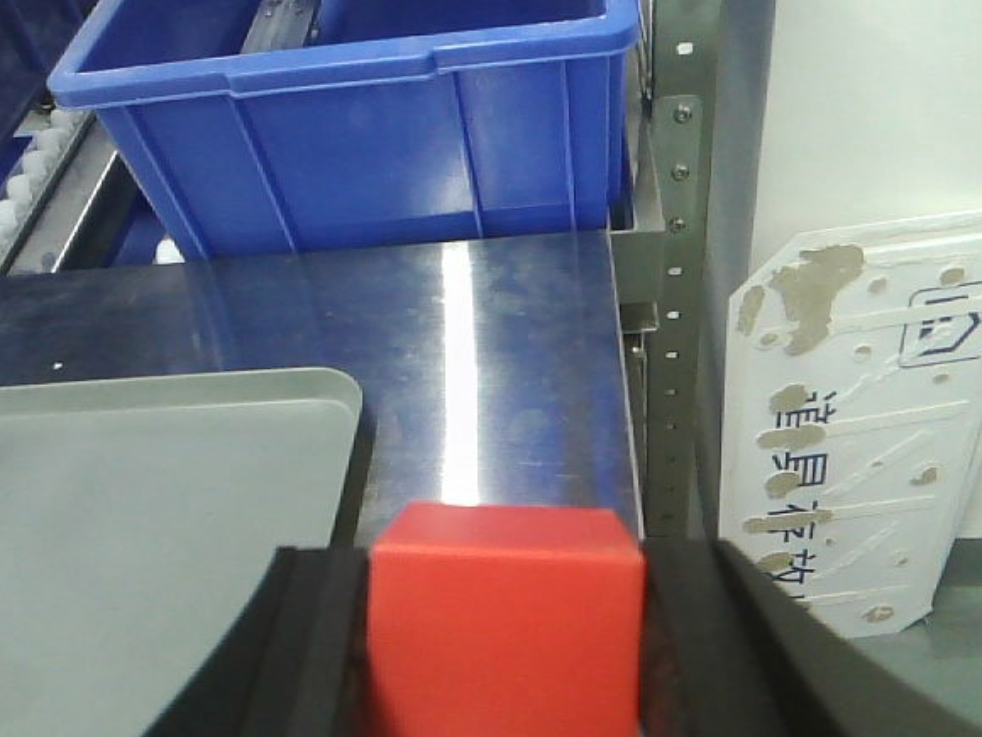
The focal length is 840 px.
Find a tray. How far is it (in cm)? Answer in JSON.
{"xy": [126, 504], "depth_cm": 42.5}
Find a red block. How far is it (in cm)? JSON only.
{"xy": [503, 634], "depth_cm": 9.9}
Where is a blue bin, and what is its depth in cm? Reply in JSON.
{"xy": [439, 117], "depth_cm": 50.9}
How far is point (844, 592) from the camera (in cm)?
114.5
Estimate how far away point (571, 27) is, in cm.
46.9
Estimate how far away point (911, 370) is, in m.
0.907
